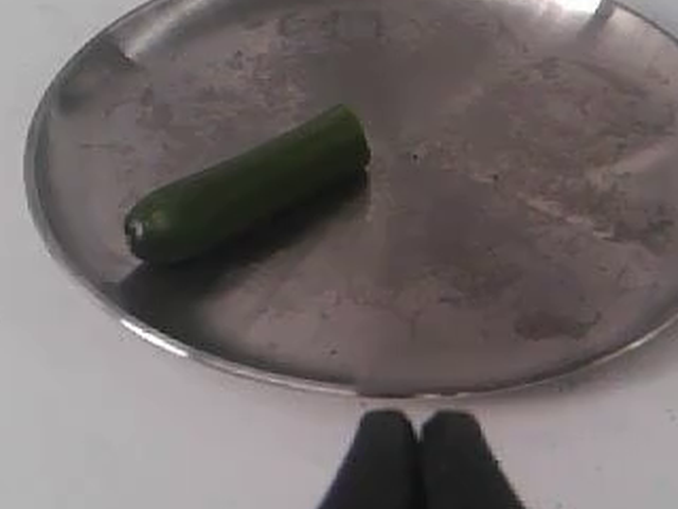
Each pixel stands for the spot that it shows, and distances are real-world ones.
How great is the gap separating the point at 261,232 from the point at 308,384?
0.073 m

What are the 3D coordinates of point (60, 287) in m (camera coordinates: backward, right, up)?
(-0.336, -0.087, -0.010)

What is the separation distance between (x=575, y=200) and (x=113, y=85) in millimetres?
184

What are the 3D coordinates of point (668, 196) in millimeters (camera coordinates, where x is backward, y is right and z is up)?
(-365, 117, 21)

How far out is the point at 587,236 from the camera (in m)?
0.351

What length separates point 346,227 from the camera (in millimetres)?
356

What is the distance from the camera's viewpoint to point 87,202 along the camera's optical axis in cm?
36.4

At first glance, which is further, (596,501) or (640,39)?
(640,39)

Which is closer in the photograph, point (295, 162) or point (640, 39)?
point (295, 162)

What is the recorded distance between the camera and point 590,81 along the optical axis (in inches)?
16.59

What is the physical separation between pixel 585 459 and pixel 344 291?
92mm

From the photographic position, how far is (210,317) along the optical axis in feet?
1.066

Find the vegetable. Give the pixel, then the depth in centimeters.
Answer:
(251,181), 34.5 centimeters

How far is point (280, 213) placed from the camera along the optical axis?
36.0cm

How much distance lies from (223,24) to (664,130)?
0.618 ft

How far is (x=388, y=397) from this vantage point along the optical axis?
0.296 m

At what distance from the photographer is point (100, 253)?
1.131 ft

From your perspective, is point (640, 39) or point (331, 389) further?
point (640, 39)

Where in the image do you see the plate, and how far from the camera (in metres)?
(577, 172), 0.378 metres
